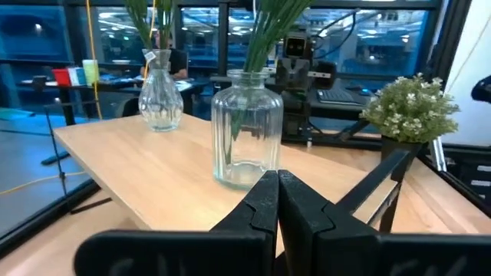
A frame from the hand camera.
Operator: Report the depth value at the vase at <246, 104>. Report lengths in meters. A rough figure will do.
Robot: I'd say 0.20 m.
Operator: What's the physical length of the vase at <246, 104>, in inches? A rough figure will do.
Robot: close to 4 in
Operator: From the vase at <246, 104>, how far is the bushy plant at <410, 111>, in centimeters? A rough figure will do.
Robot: Best guess: 49 cm.
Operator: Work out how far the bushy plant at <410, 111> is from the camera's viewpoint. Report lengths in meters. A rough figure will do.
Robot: It's 0.54 m away.
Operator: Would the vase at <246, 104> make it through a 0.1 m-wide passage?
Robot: Yes
